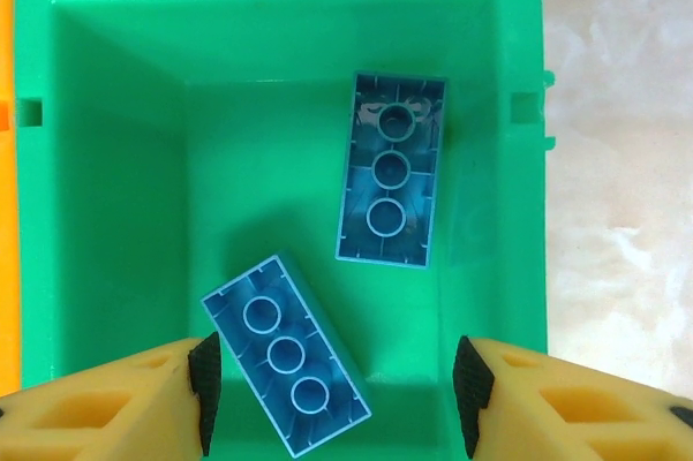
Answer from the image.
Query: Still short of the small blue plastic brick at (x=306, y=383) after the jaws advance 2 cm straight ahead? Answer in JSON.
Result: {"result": true}
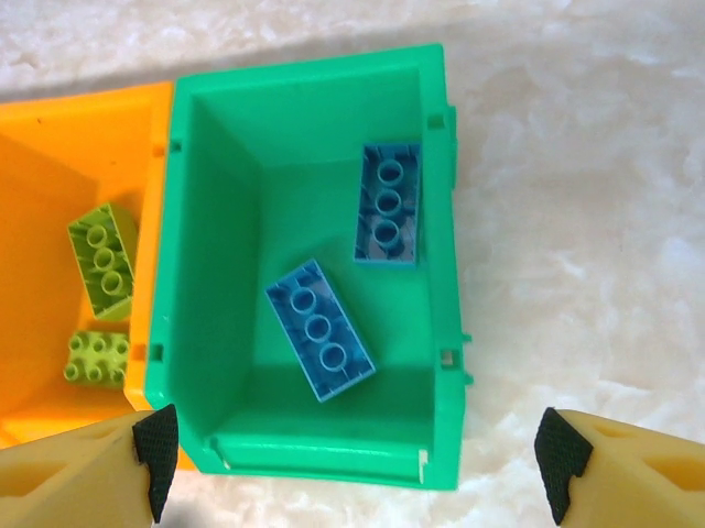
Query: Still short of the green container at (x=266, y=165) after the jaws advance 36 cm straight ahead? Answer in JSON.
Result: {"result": false}
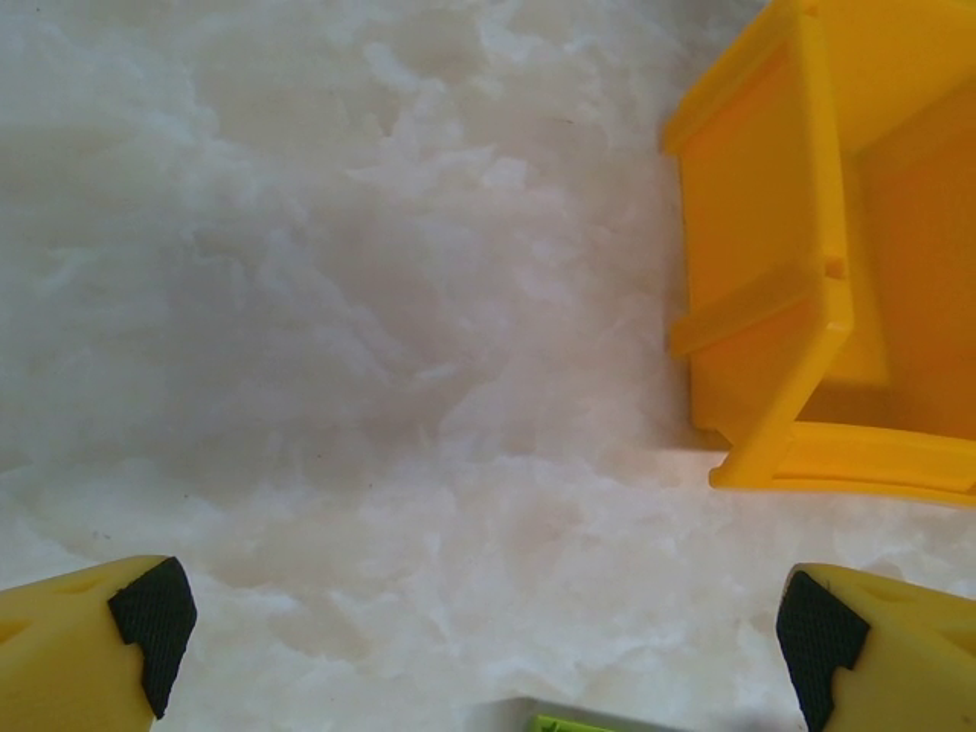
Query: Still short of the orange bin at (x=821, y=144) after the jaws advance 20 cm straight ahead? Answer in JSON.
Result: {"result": false}
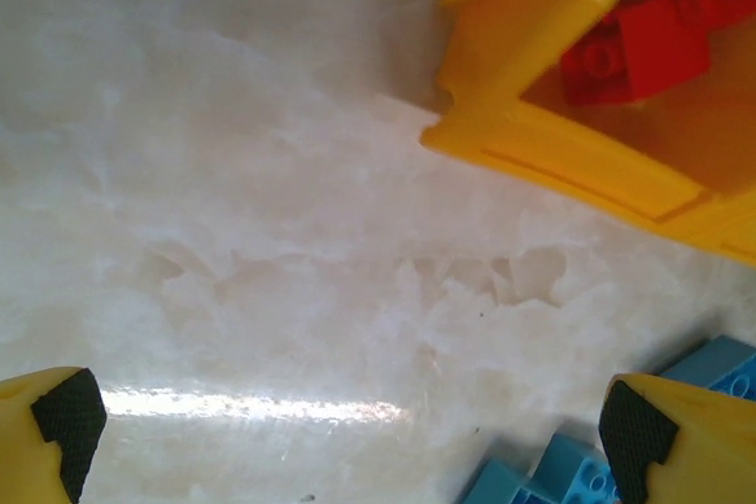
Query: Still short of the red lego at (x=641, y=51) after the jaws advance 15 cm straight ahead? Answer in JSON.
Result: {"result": false}
